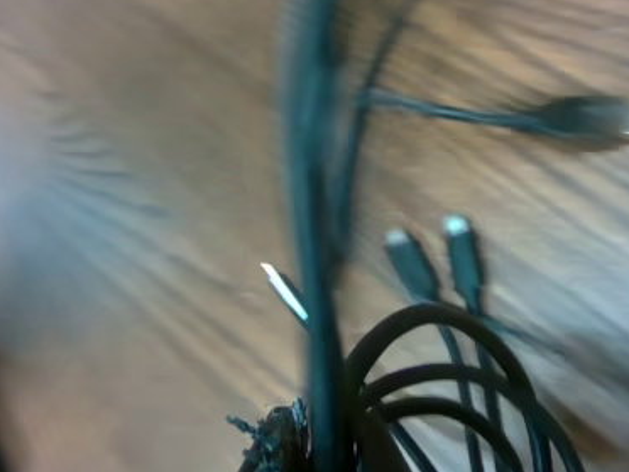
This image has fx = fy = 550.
farther object (pixel (90, 433) | pixel (360, 200)): Pixel (90, 433).
d(pixel (114, 389), pixel (518, 264)): 236 millimetres.
pixel (553, 88) depth: 200 millimetres.
pixel (516, 151) depth (from camera): 204 millimetres.
